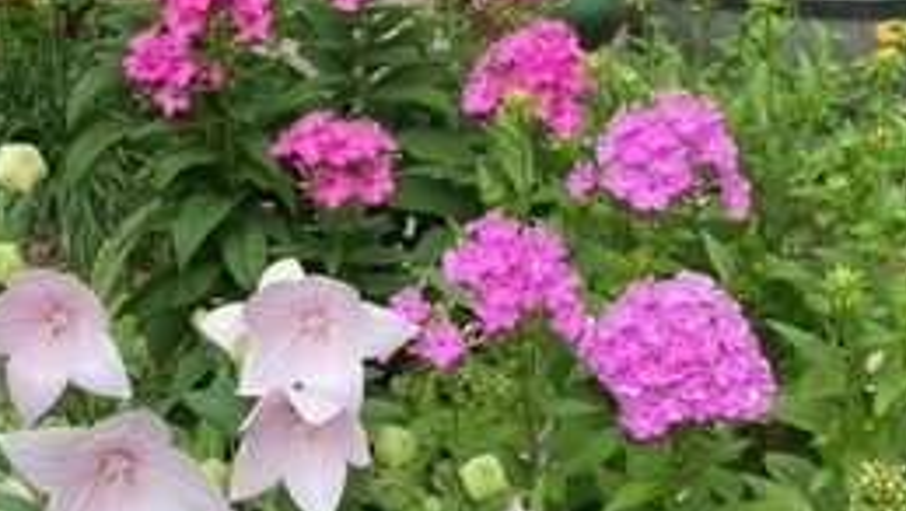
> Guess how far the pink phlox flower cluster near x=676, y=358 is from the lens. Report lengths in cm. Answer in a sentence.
Seen from the camera, the pink phlox flower cluster near x=676, y=358 lies at a depth of 157 cm.
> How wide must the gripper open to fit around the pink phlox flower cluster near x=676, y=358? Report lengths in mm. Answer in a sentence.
The pink phlox flower cluster near x=676, y=358 has a width of 110 mm.
